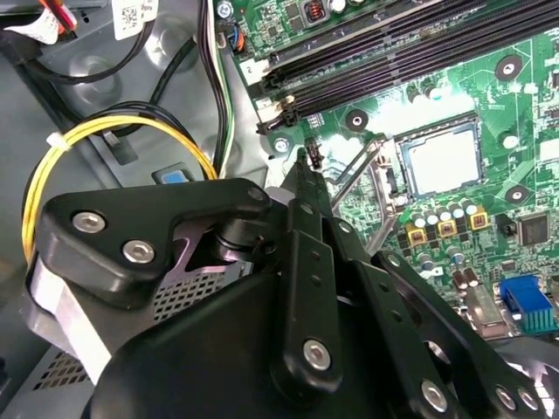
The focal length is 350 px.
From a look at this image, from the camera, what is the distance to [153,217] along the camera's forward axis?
8.4 centimetres

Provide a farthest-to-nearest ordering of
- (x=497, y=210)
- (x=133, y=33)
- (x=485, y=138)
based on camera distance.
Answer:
1. (x=497, y=210)
2. (x=485, y=138)
3. (x=133, y=33)

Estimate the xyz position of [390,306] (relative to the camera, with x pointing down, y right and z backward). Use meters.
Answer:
(0.026, 0.029, -0.088)

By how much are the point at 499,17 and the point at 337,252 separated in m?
0.134

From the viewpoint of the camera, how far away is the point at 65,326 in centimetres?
7.4

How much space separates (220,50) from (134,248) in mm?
134

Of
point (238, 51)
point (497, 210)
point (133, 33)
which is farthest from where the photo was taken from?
point (497, 210)

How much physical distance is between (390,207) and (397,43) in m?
0.092

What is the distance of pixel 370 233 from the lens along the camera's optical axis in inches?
8.87

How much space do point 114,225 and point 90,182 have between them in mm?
155

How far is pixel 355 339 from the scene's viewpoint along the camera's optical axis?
0.274 ft

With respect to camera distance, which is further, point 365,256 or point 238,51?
point 238,51

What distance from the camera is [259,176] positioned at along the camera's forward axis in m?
0.212

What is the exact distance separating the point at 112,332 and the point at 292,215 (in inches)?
2.52

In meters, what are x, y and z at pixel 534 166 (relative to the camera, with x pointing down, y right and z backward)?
(-0.023, 0.143, -0.192)

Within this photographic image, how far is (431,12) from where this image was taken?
0.501 feet

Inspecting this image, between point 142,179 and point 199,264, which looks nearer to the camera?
point 199,264

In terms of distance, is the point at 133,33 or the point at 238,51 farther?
the point at 238,51

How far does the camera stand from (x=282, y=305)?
7.6 cm

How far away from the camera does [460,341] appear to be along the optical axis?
0.092 metres

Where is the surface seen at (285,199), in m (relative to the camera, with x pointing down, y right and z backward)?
(-0.003, 0.002, -0.129)

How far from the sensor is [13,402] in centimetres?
12.3

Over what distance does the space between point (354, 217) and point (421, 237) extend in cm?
4.3
